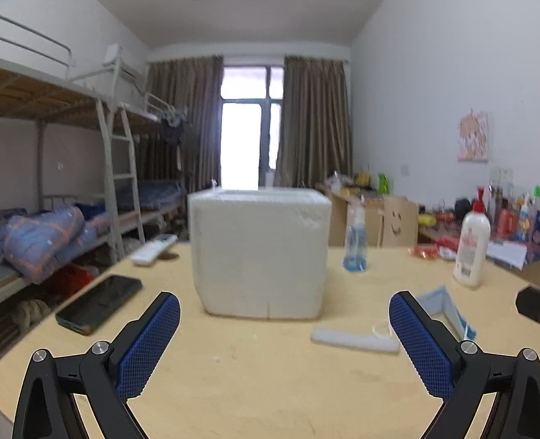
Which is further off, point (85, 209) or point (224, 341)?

Point (85, 209).

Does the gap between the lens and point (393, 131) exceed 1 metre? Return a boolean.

True

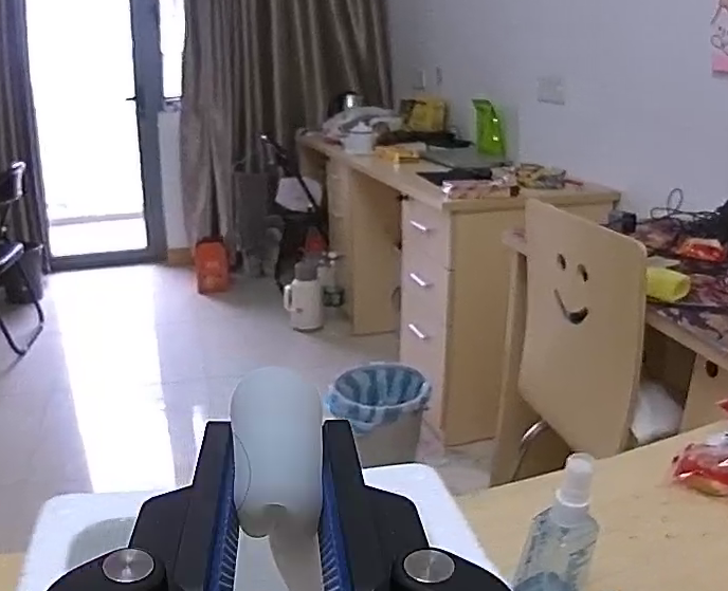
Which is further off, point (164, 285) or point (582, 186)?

Point (164, 285).

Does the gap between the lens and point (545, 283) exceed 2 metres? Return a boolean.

False

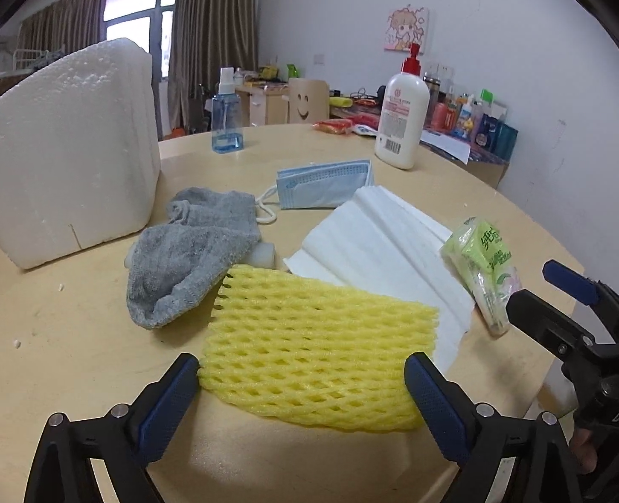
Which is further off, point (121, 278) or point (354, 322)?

Point (121, 278).

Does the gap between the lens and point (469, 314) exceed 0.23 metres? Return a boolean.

False

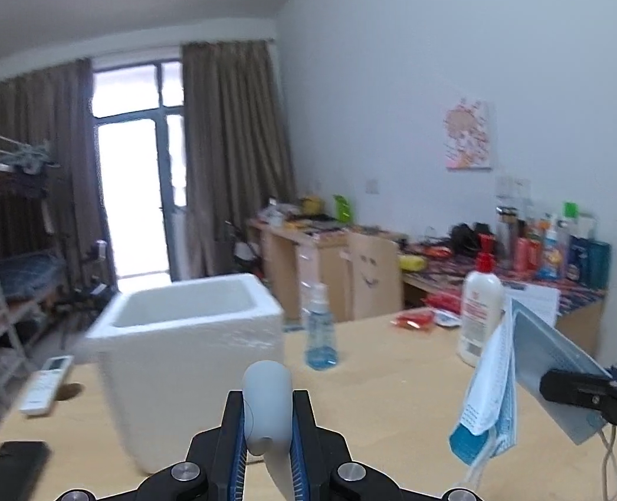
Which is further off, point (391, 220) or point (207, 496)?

Point (391, 220).

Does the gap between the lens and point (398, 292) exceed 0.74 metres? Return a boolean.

True

